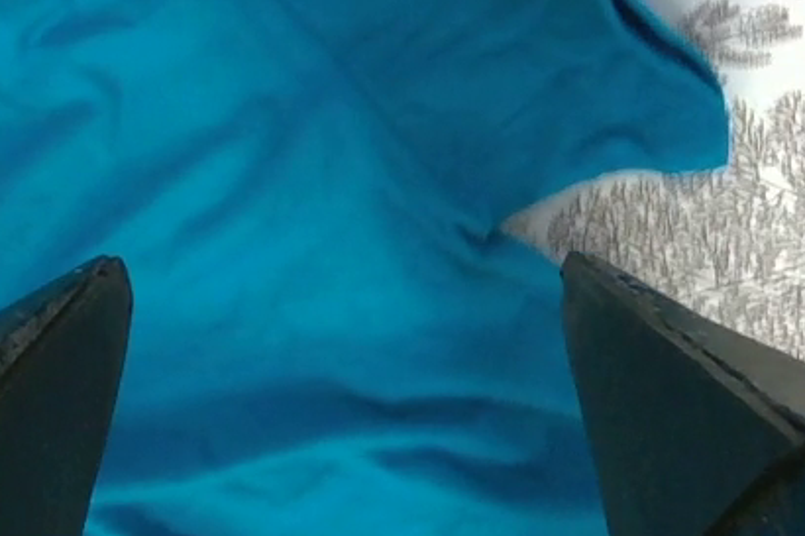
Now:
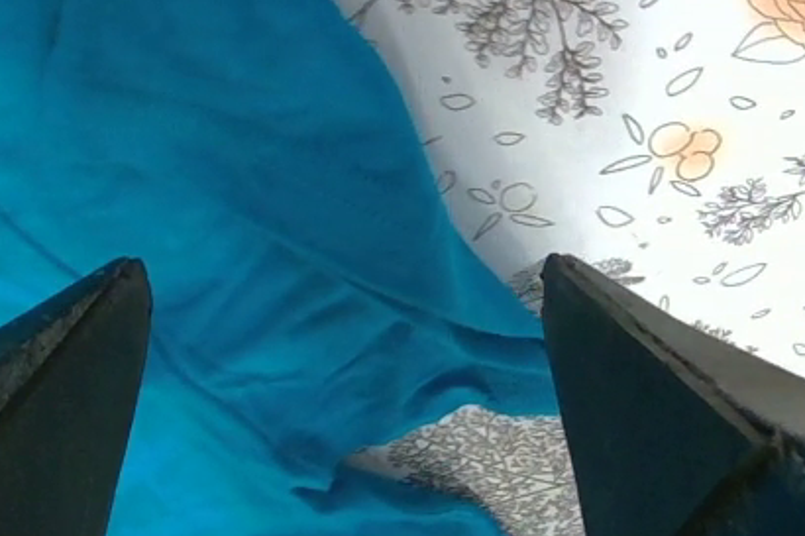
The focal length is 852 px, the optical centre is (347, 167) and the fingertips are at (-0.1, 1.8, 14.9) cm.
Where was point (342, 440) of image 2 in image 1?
[506, 194]
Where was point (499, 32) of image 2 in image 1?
out of view
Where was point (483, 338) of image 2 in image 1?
[646, 86]
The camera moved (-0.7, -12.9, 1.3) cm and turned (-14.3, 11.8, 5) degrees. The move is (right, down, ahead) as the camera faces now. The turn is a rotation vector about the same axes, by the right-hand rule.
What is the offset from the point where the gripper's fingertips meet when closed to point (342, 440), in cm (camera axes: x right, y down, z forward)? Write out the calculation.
Same point in image 1: (506, 194)
Lens distortion: small
Without the rotation = (506, 194) rotated by (14.3, -11.8, -5) degrees = (322, -27)
Shift in y = -27 - 440 = -467 px
Pixels from centre = -27 - 167 = -194 px
Depth = (focal length * move down - pixels from centre * move ahead) / shift = (852 * (-12.9) - (-194) * 1.3) / (-467) = (-10990.8 - (-252.2)) / (-467) = -10738.6 / (-467) = 23.0 cm
Right of the camera = (x - centre x) * depth / focal length = (342 - 347) * 23.0 / 852 = -0.1 cm
Down from the camera = (y - centre y) * depth / focal length = (440 - 167) * 23.0 / 852 = 7.4 cm
From the fingertips = (right, down, depth) - fingertips = (-0.1, 7.4, 23.0) - (-0.1, 1.8, 14.9) = (0.0, 5.6, 8.1) cm
Between the fingers? no
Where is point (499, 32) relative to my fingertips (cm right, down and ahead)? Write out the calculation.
Same point in image 1: out of view, so can't triangulate
Estimated depth ≈ 18.1 cm
Right of the camera = (x - centre x) * depth / focal length = (499 - 347) * 18.1 / 852 = 3.2 cm
Down from the camera = (y - centre y) * depth / focal length = (32 - 167) * 18.1 / 852 = -2.9 cm
From the fingertips = (right, down, depth) - fingertips = (3.2, -2.9, 18.1) - (-0.1, 1.8, 14.9) = (3.3, -4.7, 3.2) cm
Between the fingers? no
